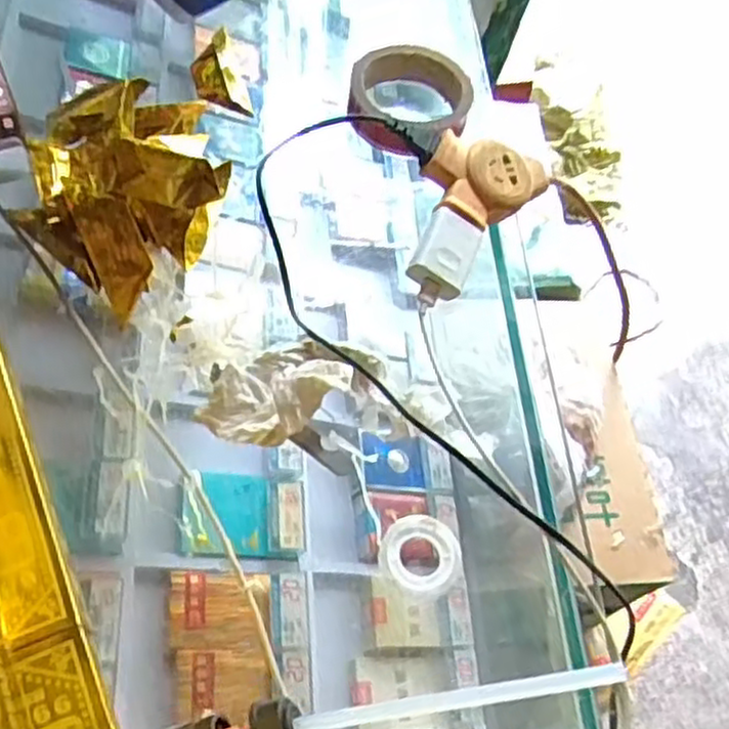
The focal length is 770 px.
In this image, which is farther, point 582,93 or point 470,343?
point 582,93

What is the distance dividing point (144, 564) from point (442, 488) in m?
0.26

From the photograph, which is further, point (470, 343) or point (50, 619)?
point (470, 343)

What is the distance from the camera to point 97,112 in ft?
1.89

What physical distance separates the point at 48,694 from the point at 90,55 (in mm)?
611

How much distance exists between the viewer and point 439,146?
565mm

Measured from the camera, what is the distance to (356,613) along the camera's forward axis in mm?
607

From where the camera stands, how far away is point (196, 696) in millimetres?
532

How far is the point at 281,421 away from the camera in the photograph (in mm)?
469

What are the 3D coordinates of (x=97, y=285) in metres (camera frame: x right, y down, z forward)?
(-0.176, -0.052, 0.511)

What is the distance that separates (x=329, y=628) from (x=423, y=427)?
0.681ft

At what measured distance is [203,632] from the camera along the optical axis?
0.55 meters

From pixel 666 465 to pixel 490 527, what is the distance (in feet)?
2.87

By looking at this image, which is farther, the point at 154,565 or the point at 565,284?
the point at 565,284

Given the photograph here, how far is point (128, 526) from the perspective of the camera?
0.56 meters

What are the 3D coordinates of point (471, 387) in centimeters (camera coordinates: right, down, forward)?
(10.2, 2.2, 74.1)

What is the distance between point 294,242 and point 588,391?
0.33m

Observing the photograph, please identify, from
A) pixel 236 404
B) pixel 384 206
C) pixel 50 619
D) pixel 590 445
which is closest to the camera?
pixel 50 619

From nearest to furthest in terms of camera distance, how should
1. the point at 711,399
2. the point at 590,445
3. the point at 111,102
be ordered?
the point at 111,102 < the point at 590,445 < the point at 711,399

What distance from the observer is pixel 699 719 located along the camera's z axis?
1.22 metres

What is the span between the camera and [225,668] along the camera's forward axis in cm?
54.3

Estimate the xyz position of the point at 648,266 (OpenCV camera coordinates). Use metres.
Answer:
(0.594, -0.204, 1.619)

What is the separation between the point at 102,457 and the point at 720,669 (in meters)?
1.13
